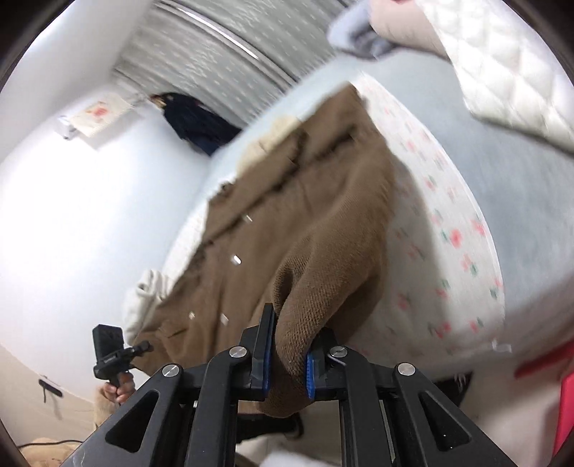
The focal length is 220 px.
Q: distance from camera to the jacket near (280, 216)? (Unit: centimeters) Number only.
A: 32.0
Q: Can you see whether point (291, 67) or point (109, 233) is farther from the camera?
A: point (291, 67)
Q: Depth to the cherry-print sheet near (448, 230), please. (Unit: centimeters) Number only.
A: 14.1
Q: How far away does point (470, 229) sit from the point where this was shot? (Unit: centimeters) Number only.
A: 12.7
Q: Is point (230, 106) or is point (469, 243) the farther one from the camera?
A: point (230, 106)
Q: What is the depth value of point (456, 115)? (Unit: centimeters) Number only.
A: 19.1
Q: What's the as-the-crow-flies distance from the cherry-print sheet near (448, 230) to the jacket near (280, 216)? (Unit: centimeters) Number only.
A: 22.9
